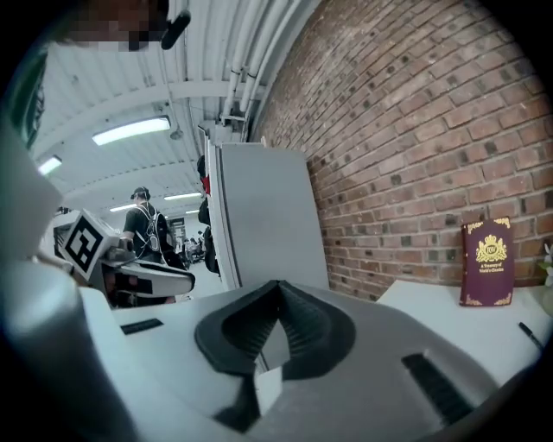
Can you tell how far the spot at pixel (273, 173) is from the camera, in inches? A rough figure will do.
26 inches from the camera.

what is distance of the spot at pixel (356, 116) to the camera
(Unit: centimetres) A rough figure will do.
I'd say 45 centimetres.

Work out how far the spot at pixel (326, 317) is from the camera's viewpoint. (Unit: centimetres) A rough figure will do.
That's 5 centimetres.

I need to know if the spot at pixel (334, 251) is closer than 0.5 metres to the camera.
No.

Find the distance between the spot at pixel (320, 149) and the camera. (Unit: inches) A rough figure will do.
The camera is 28 inches from the spot at pixel (320, 149).

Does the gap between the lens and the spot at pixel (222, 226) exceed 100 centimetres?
No.

